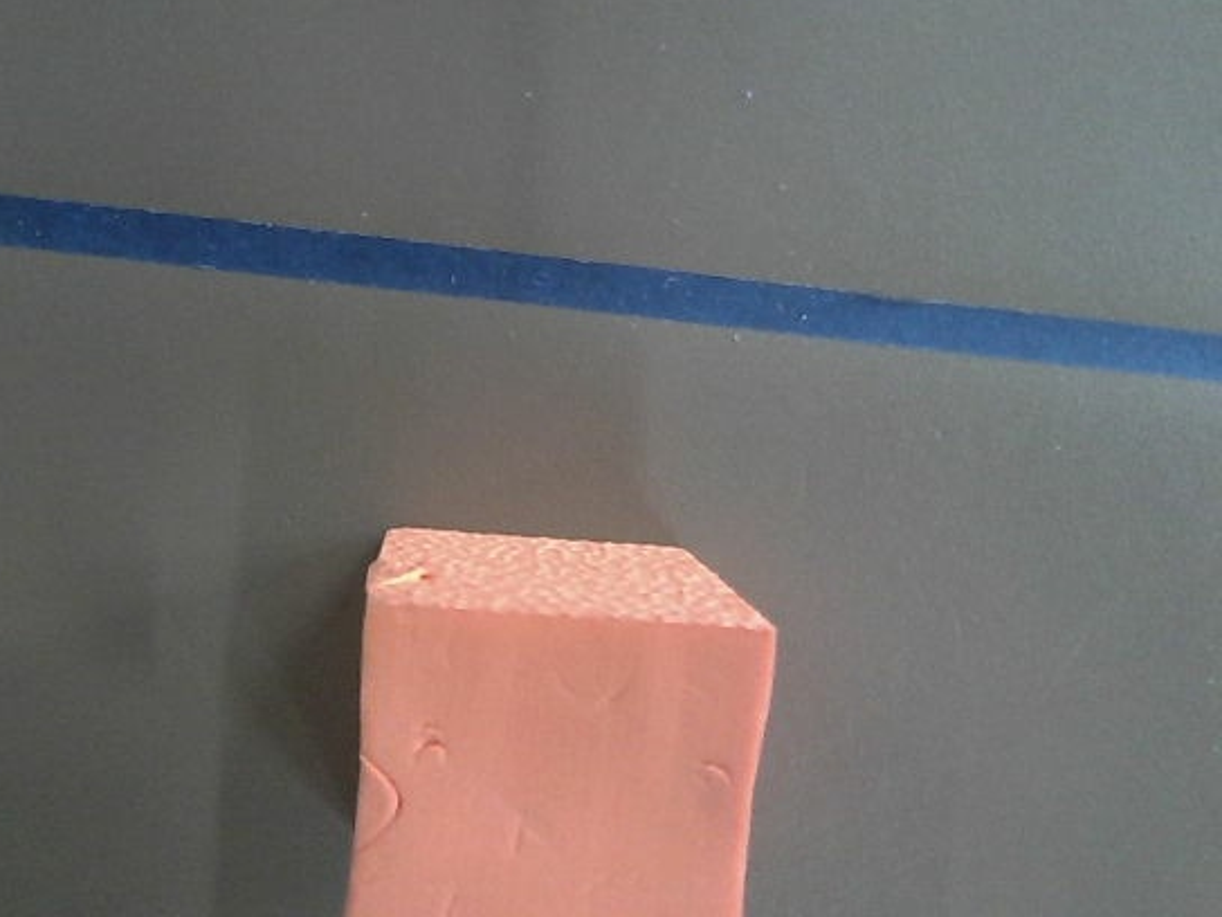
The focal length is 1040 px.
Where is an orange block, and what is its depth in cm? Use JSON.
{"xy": [564, 693], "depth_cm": 15.1}
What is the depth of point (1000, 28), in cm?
20.9
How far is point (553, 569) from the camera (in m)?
0.18
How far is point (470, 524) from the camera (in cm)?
20.7
